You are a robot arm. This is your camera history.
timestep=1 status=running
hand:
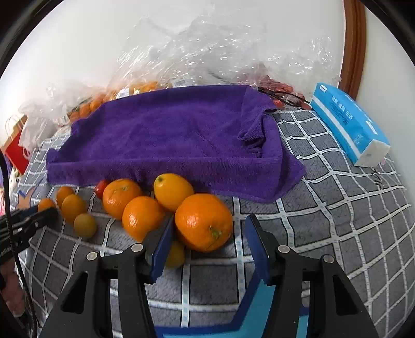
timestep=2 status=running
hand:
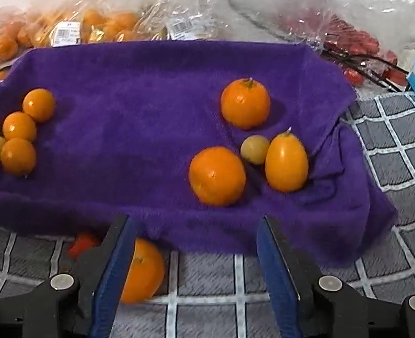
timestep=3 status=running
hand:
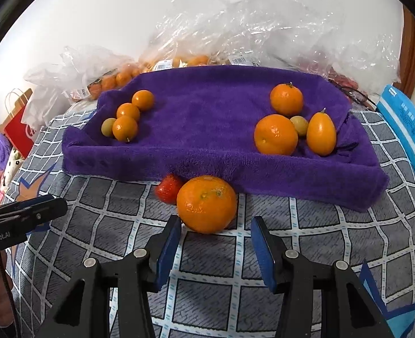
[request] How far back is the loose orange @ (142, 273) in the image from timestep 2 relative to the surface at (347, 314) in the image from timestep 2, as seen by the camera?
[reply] 104mm
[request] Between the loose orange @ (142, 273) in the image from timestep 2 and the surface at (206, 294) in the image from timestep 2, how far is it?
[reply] 45mm
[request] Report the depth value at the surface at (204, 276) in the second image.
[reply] 195mm
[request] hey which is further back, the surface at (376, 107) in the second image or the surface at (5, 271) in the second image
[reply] The surface at (376, 107) in the second image
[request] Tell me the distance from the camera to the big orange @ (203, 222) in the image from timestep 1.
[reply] 98mm
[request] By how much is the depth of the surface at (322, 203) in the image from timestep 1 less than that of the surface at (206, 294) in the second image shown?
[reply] 60mm
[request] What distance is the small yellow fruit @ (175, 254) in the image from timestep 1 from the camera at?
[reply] 103mm
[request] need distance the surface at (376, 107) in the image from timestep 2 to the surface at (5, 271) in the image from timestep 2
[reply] 363mm
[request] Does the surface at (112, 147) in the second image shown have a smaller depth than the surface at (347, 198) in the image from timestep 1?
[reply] No
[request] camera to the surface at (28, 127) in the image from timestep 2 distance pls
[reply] 247mm
